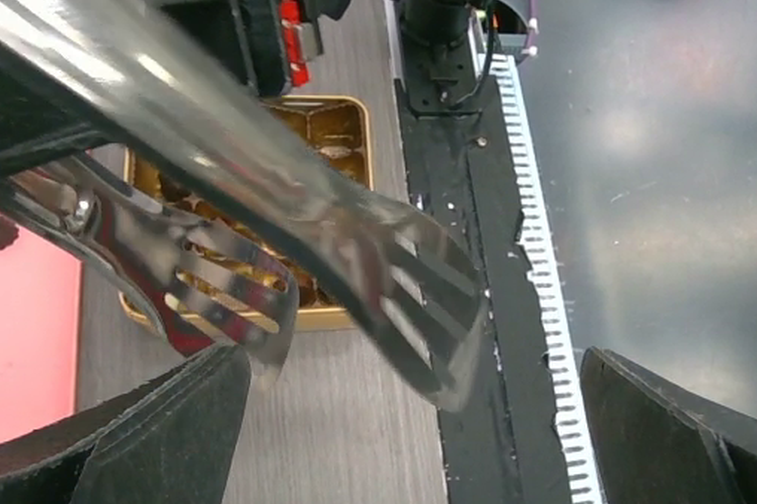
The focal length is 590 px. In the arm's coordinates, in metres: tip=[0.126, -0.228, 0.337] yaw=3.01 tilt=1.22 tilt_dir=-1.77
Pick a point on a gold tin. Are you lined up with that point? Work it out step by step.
Gold tin: at (330, 123)
Spot straight below the gripper: (341, 448)
Gap right in the image ≈ -0.022 m
Gap up in the image ≈ 0.260 m
Image right, in the arm's axes = (cos(yaw), sin(yaw)) = (cos(3.01), sin(3.01)) = (-0.991, 0.131)
Image up, in the arm's axes = (-sin(yaw), cos(yaw)) = (-0.131, -0.991)
Move = gap right · image right + gap up · image up = -0.022 · (-0.991, 0.131) + 0.260 · (-0.131, -0.991) = (-0.012, -0.261) m
Target = tip + move = (0.126, -0.228) + (-0.012, -0.261) = (0.114, -0.489) m
Length of the move = √((-0.012)² + (-0.261)²) = 0.261 m
Lined up (within 0.02 m)? 0.261 ≥ 0.02, so no
